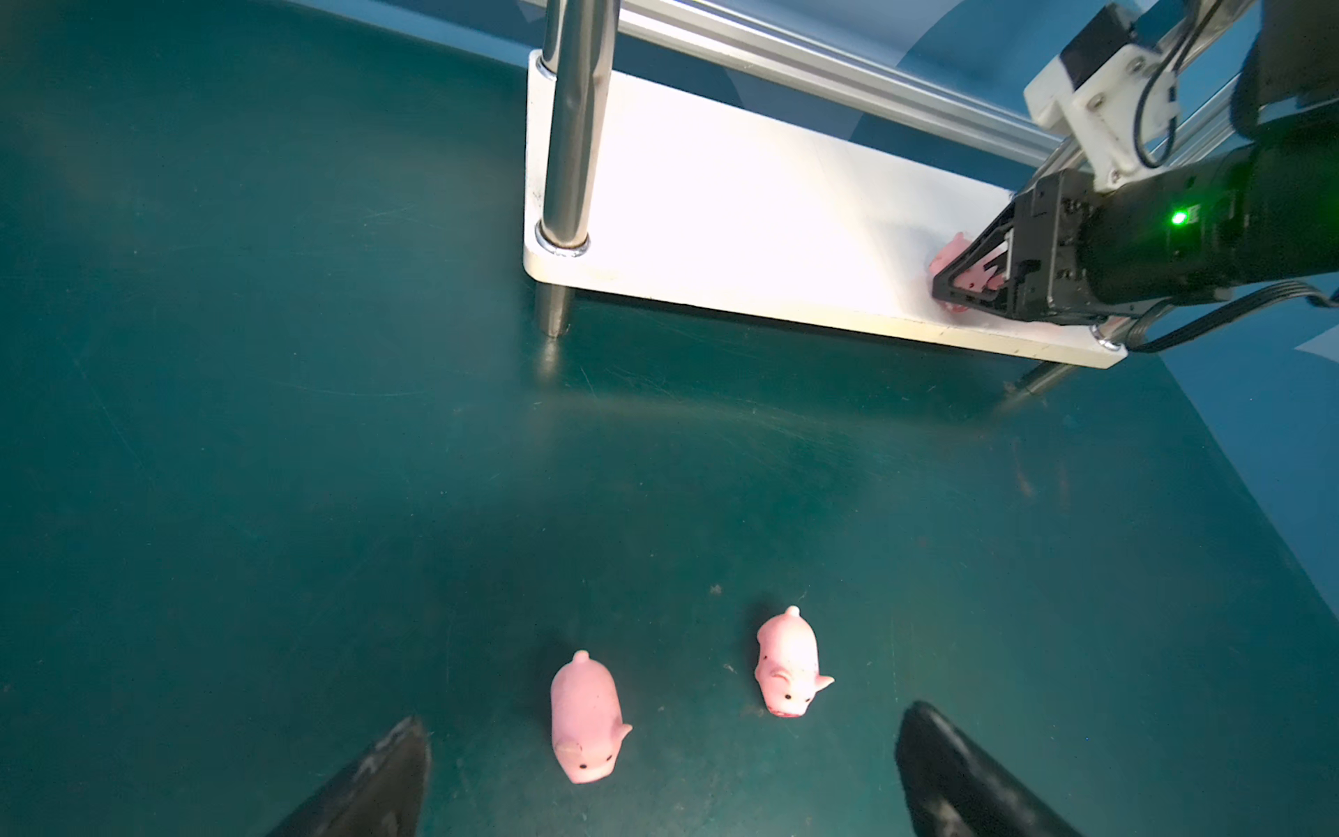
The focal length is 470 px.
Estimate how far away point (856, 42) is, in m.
0.444
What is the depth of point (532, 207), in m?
0.260
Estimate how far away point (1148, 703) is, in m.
0.329
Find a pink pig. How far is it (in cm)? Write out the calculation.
Pixel: (593, 730)
Edges: (552, 729), (618, 703)
Apparent size = √((618 − 552)² + (729 − 703)²) = 71 px
Real size ≈ 2.9 cm
Distance from the camera = focal length × real size / apparent size = 470 × 2.9 / 71 = 19.2 cm
